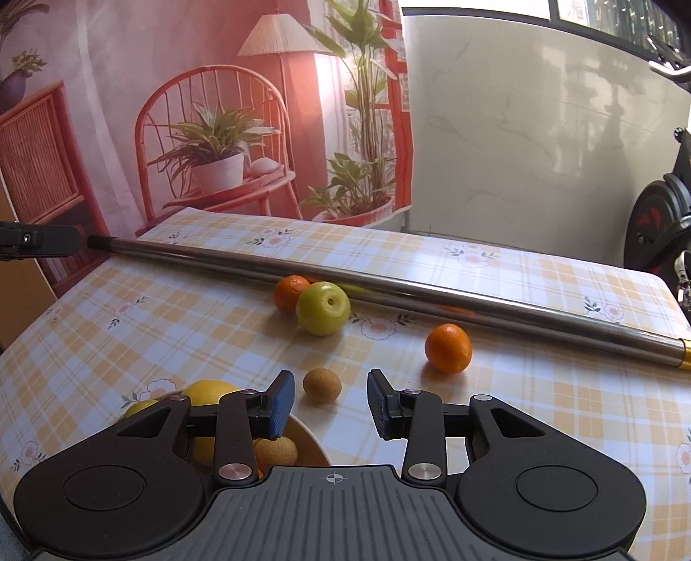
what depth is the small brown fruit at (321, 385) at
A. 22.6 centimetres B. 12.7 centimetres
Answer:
A.
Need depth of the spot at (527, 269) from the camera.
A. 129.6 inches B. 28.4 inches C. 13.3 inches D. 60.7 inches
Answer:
C.
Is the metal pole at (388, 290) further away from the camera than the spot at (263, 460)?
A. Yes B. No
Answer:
A.
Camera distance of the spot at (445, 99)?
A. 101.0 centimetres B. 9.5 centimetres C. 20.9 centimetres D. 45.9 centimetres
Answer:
A.
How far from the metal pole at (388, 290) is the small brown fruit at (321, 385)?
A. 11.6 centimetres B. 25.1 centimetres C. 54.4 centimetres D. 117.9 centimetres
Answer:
A.
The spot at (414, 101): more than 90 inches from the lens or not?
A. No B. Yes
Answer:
A.
